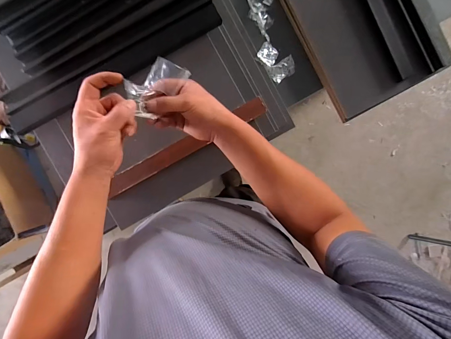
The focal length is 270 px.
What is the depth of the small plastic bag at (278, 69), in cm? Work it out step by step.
Endpoints: (268, 75), (294, 63)
Real size ≈ 7.3 cm
Size in the image = √((294 − 268)² + (75 − 63)²) = 29 px
Distance = focal length × real size / size in the image = 270 × 7.3 / 29 = 68.0 cm
